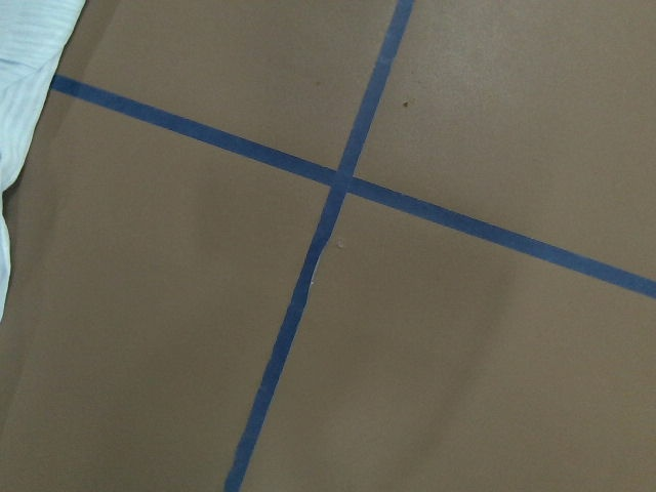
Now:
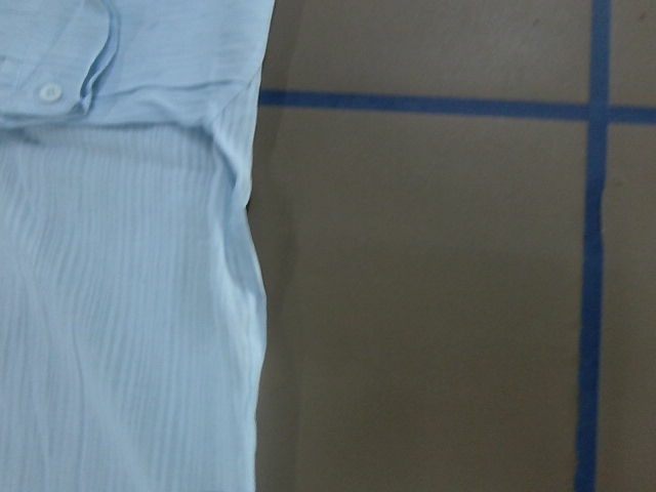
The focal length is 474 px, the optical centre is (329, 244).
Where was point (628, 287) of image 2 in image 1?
[319, 334]
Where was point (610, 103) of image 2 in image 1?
[354, 175]
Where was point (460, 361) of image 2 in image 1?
[167, 362]
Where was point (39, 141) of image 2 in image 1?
out of view
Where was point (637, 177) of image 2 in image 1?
[354, 245]
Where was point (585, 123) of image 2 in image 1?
[329, 187]
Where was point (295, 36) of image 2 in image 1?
[102, 32]
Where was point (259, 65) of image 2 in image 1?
[57, 52]
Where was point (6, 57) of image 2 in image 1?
out of view
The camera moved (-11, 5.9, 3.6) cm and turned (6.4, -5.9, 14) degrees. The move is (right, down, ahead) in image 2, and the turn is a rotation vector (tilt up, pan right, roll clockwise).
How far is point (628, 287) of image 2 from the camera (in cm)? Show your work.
Same point in image 1: (319, 334)
Lens distortion: small
Without the rotation = (319, 334) rotated by (-6.4, 5.9, -14) degrees = (397, 384)
Shift in x = 397 - 628 = -231 px
Pixels from centre = 397 - 329 = 68 px
Depth = (focal length * move right - pixels from centre * move ahead) / shift = (474 * (-11) - 68 * 3.6) / (-231) = (-5214 - 244.8) / (-231) = -5458.8 / (-231) = 23.6 cm
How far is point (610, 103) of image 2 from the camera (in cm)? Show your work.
Same point in image 1: (354, 175)
Lens distortion: small
Without the rotation = (354, 175) rotated by (-6.4, 5.9, -14) degrees = (391, 218)
Shift in x = 391 - 610 = -219 px
Pixels from centre = 391 - 329 = 62 px
Depth = (focal length * move right - pixels from centre * move ahead) / shift = (474 * (-11) - 62 * 3.6) / (-219) = (-5214 - 223.2) / (-219) = -5437.2 / (-219) = 24.8 cm
